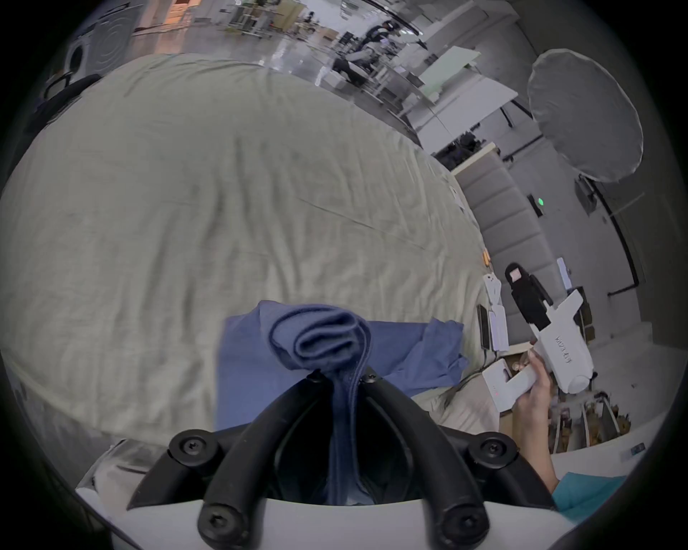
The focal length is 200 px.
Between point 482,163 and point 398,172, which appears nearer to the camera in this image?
point 398,172

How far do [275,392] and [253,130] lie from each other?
466 mm

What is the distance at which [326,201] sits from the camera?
367 millimetres

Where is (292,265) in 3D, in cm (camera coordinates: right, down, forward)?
(-7.3, -1.4, 28.2)

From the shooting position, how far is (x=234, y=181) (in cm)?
27.0

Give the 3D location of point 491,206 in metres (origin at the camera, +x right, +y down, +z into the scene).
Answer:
(0.812, -0.387, 0.896)

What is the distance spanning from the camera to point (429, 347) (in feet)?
1.138

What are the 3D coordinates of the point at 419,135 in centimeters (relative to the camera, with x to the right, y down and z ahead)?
(126.2, -234.8, 274.5)

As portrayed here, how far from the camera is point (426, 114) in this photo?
2670mm

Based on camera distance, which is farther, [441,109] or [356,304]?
[441,109]

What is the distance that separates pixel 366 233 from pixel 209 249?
0.924 ft

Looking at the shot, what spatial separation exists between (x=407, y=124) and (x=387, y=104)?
2.250ft

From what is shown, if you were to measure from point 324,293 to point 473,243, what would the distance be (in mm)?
834

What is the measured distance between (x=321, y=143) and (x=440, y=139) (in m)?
2.861

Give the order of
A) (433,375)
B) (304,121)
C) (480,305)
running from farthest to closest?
(480,305)
(304,121)
(433,375)

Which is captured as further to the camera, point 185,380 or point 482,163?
point 482,163

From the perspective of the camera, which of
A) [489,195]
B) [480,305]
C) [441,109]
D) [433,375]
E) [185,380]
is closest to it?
[185,380]

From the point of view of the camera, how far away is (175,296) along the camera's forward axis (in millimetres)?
179

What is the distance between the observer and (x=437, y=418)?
1.316 ft

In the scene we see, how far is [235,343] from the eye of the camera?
0.663ft

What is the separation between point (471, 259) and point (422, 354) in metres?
0.574

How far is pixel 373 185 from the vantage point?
0.483 m

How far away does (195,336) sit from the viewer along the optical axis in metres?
0.180
